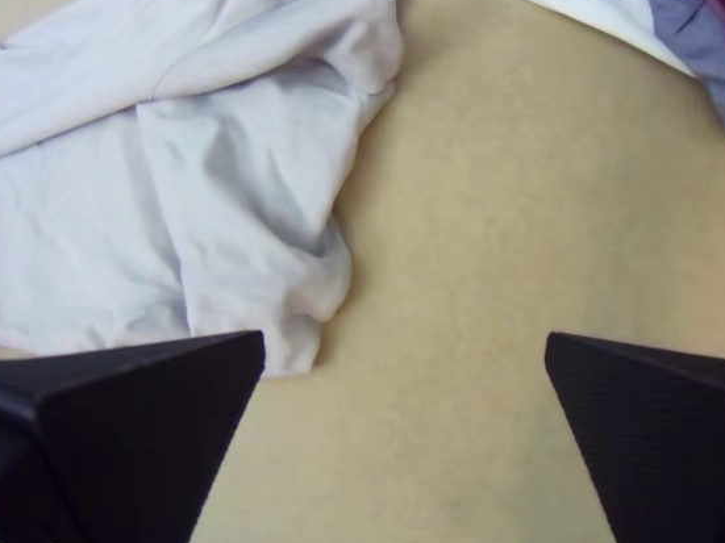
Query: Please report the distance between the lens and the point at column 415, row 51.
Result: Approx. 10.5 inches
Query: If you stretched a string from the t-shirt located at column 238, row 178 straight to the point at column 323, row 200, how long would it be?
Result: Approx. 2.1 inches
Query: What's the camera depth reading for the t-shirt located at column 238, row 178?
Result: Approx. 9.9 inches
